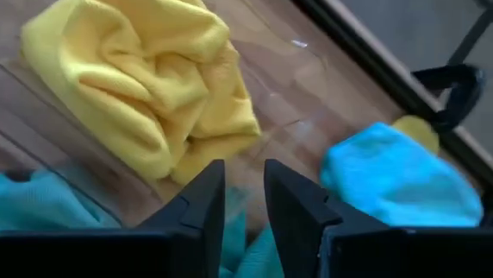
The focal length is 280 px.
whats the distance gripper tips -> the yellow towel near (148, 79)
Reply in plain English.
15.5 centimeters, roughly.

